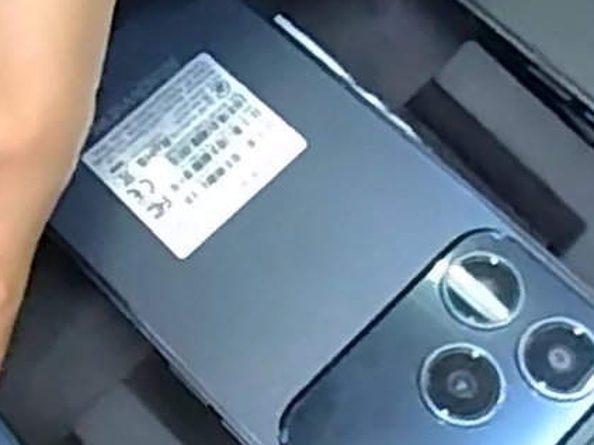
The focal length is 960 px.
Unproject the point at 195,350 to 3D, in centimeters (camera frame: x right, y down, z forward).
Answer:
(-2.2, 2.7, 20.6)

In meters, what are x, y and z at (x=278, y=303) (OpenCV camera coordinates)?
(-0.005, 0.018, 0.211)

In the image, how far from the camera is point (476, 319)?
8.17 inches

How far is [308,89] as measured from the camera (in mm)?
229

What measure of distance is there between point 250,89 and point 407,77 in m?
0.046

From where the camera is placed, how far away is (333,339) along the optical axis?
20.7cm

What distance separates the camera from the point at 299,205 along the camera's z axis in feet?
0.720

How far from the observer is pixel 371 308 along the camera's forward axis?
0.687ft

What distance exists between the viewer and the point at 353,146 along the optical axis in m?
0.224

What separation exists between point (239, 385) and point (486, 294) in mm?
56

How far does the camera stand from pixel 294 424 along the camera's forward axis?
0.202 metres

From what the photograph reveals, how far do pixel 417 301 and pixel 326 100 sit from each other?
0.052 meters

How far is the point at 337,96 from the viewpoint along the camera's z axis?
0.228 m

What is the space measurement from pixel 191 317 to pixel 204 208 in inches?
1.01

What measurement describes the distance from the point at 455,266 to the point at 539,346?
0.076 feet

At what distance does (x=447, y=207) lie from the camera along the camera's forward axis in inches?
8.58

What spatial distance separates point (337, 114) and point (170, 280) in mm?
55

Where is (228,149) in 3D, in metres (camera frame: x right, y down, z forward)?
(-0.016, -0.017, 0.222)
